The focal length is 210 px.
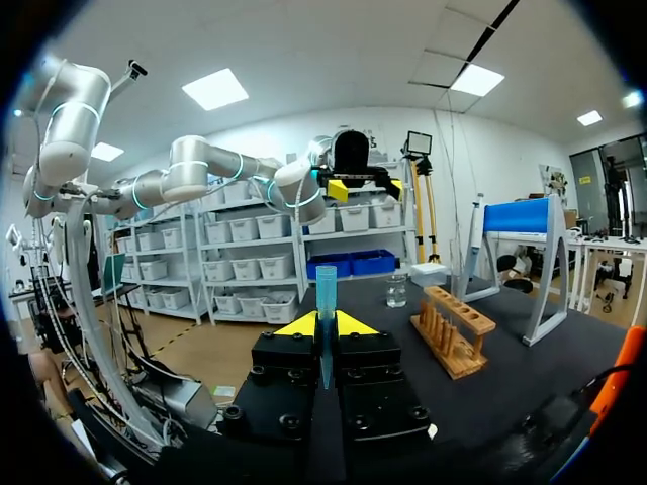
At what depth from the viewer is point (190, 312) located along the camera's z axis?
2177mm

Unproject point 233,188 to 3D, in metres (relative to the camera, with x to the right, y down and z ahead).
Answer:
(-1.014, -0.504, 2.085)

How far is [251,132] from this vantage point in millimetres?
2589

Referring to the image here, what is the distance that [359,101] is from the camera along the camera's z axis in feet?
7.821

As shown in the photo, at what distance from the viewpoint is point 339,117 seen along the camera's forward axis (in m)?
2.533

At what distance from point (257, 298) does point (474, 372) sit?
2.111 meters

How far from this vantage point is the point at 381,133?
251.3cm

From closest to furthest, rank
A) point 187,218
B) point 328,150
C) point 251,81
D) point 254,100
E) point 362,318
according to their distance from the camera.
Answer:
point 328,150
point 362,318
point 251,81
point 254,100
point 187,218

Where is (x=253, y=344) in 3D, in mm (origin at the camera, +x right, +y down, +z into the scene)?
(-703, 1022, 1735)

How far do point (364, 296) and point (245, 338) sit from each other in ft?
5.465

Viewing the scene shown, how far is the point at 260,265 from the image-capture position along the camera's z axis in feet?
7.161

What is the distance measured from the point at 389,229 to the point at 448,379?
1.800 metres

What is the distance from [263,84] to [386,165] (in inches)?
63.76

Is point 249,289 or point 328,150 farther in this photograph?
point 249,289

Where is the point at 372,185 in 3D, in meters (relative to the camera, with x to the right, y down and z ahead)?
(0.428, -0.482, 1.983)

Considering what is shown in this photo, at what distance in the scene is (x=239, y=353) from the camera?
1.561 meters

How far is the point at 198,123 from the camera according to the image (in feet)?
7.462

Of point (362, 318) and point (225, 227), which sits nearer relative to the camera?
point (362, 318)

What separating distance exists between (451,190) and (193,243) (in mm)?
3495

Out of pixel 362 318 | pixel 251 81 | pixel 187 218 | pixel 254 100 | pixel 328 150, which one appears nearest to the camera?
pixel 328 150

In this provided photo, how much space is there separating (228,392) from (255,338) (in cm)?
81.8

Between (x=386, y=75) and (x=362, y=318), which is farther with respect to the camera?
(x=386, y=75)

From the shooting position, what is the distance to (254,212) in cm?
253.0
